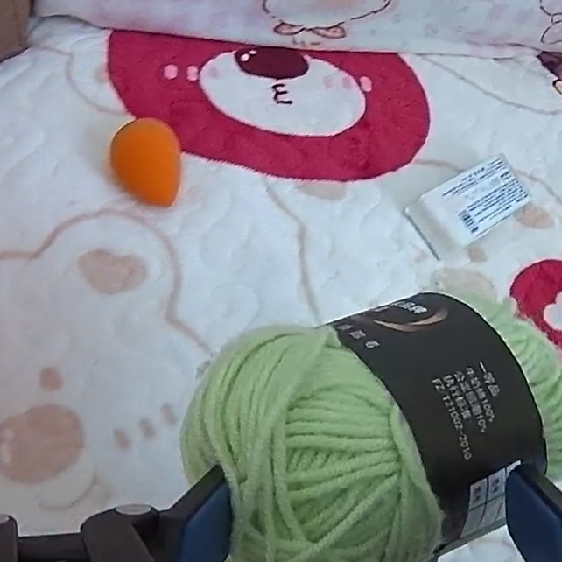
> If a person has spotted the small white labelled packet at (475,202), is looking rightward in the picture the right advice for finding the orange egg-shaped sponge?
no
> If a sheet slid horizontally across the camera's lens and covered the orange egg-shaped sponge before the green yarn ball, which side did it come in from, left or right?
left
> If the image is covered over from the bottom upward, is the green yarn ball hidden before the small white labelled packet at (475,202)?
yes
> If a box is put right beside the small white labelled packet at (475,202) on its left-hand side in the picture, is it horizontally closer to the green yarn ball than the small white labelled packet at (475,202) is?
yes
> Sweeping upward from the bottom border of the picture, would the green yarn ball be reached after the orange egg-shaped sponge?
no
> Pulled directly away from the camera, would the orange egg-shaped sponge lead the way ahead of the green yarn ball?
yes
